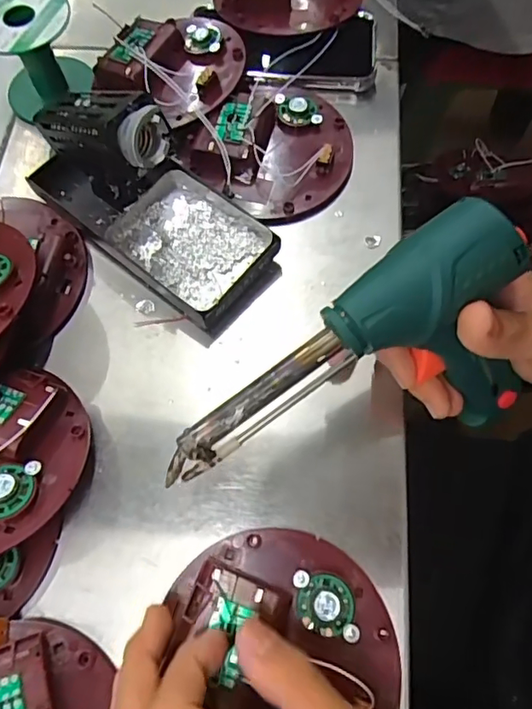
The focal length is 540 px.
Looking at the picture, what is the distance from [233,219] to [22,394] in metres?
0.169

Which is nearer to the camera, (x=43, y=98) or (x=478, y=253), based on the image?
(x=478, y=253)

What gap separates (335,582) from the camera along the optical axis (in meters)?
0.284

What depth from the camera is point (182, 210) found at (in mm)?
359

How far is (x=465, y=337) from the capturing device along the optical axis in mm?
231

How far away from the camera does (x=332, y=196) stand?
37.3 centimetres

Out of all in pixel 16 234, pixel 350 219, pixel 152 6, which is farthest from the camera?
pixel 152 6

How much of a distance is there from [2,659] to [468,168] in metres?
0.706

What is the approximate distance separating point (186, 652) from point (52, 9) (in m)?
0.400

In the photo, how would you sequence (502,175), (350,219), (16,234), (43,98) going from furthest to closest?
1. (502,175)
2. (43,98)
3. (350,219)
4. (16,234)

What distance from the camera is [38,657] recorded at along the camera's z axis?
25.9cm

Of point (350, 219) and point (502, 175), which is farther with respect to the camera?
point (502, 175)

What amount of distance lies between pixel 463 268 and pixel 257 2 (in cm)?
31.8

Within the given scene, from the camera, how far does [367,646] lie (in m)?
0.274

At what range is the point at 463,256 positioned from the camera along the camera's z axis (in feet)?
0.732

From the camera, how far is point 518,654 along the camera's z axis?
13.85 inches

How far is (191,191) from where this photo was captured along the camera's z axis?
1.201 ft

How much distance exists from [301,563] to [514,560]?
171 mm

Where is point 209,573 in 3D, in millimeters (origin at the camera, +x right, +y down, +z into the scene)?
(-29, 109, 276)

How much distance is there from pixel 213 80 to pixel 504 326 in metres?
0.277

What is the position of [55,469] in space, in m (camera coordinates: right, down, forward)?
(-0.113, 0.062, 0.292)

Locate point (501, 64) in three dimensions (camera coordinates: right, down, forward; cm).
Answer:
(35.1, -43.3, 78.5)
